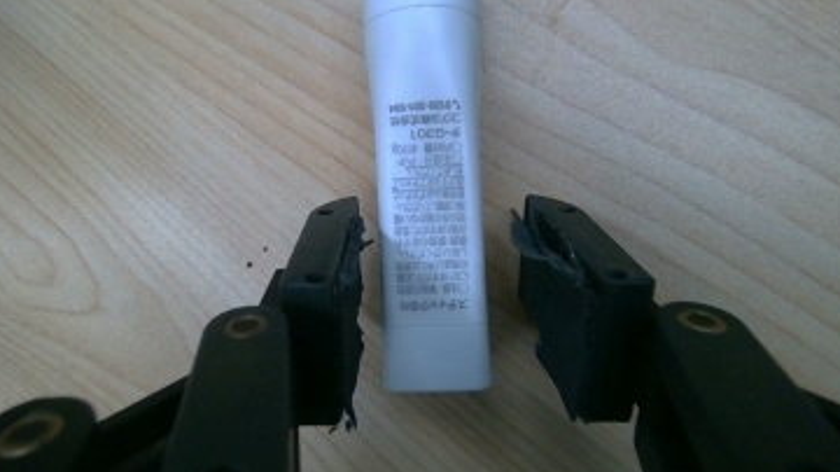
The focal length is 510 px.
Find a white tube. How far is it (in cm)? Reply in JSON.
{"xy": [425, 155], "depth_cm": 9.2}
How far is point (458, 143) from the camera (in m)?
0.09
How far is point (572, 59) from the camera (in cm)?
11.3
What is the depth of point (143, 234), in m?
0.12
